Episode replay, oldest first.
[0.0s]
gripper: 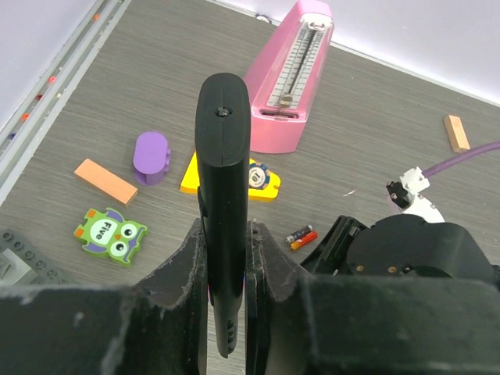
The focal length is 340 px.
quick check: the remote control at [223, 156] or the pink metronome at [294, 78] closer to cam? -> The remote control
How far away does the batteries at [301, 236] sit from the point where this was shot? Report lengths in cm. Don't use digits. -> Forty-five centimetres
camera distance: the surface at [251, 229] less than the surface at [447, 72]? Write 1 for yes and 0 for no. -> 1
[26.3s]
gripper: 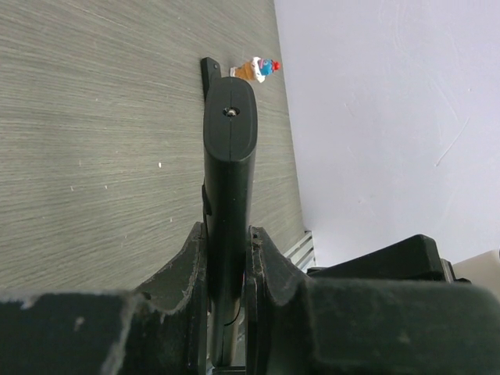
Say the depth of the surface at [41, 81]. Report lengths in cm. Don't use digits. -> Twenty-five centimetres
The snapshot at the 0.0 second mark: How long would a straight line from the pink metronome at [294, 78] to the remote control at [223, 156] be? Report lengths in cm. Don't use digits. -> Thirty-six centimetres
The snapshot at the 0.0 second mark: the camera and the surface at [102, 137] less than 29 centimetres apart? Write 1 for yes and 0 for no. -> 0
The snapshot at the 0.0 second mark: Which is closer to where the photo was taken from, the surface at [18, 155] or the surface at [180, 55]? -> The surface at [18, 155]
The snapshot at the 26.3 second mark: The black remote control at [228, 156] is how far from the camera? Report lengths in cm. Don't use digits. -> Eight centimetres
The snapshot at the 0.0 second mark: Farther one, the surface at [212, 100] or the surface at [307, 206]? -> The surface at [307, 206]
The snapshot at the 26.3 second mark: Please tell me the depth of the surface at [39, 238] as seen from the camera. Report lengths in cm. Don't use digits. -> Twenty-three centimetres
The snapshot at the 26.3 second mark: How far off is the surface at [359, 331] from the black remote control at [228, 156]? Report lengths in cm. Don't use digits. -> Five centimetres
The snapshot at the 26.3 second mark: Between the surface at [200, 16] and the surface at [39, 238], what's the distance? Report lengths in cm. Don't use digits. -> Thirty-eight centimetres
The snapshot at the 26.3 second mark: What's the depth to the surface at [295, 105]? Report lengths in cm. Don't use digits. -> Eighty-five centimetres
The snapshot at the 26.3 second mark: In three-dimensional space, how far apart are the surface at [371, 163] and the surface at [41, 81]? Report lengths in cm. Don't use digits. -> Seventy centimetres
